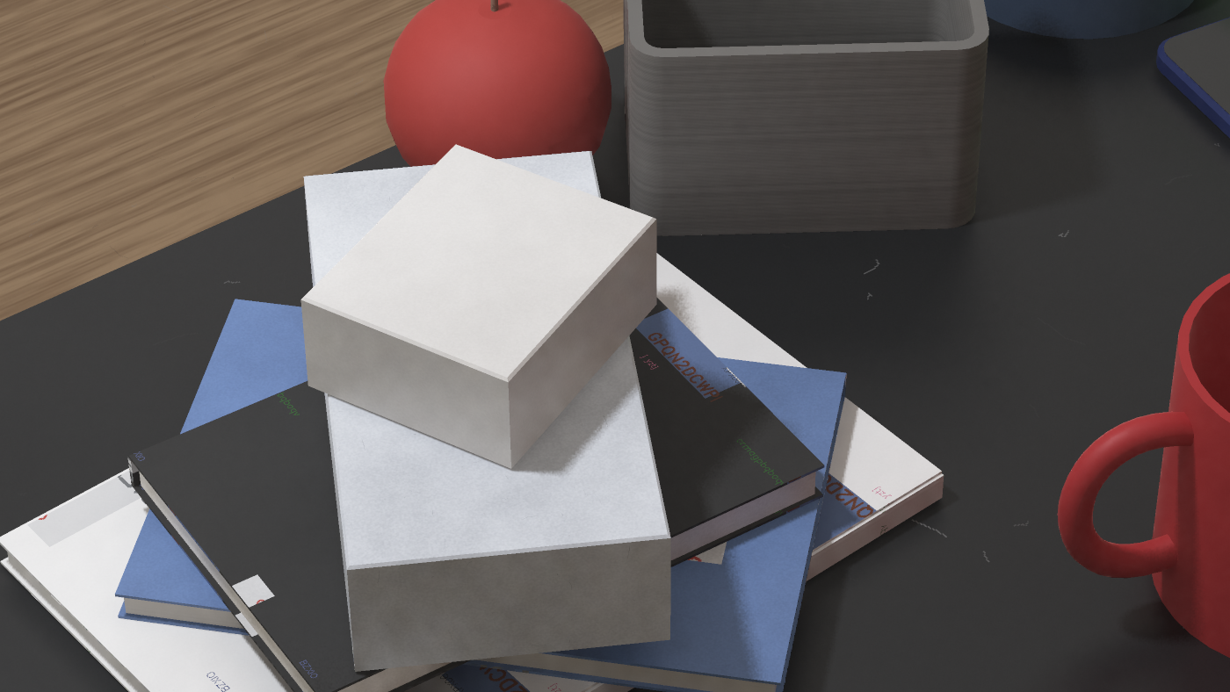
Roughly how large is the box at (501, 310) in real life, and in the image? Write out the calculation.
Real size: about 8.0 cm
Endpoints: (352, 249), (611, 355)
Size in the image = sqrt((611 - 352)^2 + (355 - 249)^2) = 280 px
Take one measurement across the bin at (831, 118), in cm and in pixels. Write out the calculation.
Real size: about 11.5 cm
Endpoints: (625, 118), (981, 118)
Size in the image = 981 - 625 = 356 px
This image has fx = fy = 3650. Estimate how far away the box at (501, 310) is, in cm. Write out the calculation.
Distance = focal length * real size / size in the image = 3650 * 8.0 / 280 = 104.3 cm
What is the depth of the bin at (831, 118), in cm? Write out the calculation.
Distance = focal length * real size / size in the image = 3650 * 11.5 / 356 = 117.9 cm
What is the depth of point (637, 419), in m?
1.030
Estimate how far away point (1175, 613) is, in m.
1.074
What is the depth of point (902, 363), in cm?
116.1
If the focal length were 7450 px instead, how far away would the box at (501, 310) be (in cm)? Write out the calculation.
Distance = focal length * real size / size in the image = 7450 * 8.0 / 280 = 212.9 cm
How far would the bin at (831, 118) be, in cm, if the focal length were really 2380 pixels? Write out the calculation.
Distance = focal length * real size / size in the image = 2380 * 11.5 / 356 = 76.9 cm
